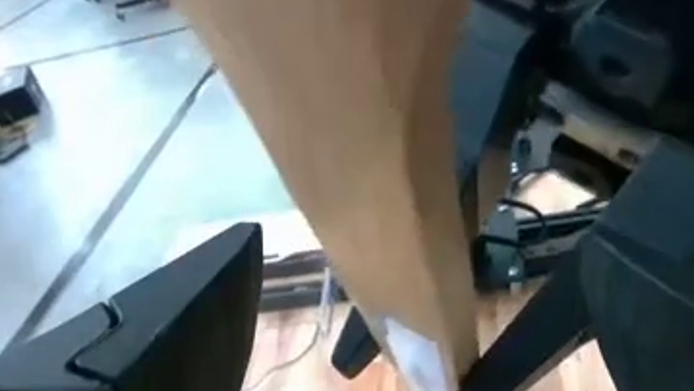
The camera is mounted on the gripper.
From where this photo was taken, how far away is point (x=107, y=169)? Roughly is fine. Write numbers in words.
three hundred forty centimetres
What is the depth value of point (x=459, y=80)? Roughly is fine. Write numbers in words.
thirteen centimetres
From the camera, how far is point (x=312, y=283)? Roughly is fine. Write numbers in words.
seventy-three centimetres
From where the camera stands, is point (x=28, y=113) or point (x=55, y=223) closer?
point (x=55, y=223)
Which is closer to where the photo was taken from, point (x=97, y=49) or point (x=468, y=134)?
point (x=468, y=134)
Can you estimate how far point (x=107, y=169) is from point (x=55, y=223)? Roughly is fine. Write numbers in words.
forty-seven centimetres
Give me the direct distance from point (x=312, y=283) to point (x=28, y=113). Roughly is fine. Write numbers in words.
four hundred thirty-four centimetres
